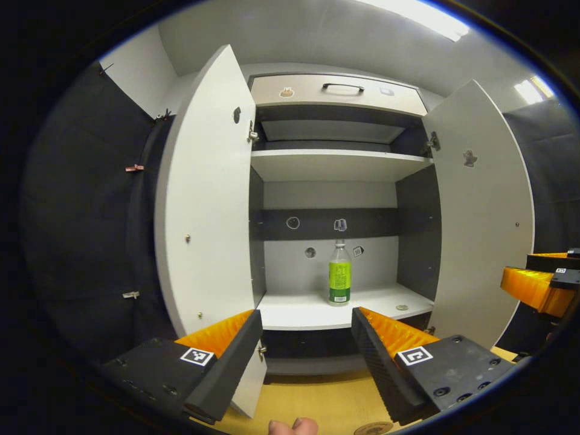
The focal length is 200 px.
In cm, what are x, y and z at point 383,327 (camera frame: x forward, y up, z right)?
(9.9, -8.5, 6.2)

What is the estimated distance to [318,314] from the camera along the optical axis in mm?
442

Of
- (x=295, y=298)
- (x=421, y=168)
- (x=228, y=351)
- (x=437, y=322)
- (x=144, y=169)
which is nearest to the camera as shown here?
(x=228, y=351)

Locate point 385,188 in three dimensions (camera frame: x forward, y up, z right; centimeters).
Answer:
(64.8, 12.6, 35.1)

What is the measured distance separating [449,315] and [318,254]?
0.473 metres

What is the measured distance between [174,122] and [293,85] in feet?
1.387

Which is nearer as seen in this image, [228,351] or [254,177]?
[228,351]

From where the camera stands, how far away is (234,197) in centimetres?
33.5

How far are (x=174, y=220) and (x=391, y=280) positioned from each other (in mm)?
722

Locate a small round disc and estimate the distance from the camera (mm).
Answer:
(402, 307), 413 mm

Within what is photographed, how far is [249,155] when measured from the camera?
1.393 ft

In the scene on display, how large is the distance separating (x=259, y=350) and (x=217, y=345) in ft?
1.289

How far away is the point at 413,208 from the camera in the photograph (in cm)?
52.8

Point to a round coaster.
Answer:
(373, 429)

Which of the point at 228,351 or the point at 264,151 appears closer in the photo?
the point at 228,351

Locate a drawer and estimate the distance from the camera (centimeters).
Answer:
[338,89], 40.9 centimeters

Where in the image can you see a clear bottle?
(339,272)

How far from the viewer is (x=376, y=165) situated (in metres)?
0.488

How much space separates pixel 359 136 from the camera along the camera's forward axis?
608 mm

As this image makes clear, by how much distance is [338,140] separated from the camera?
662 millimetres

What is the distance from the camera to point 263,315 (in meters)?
0.437
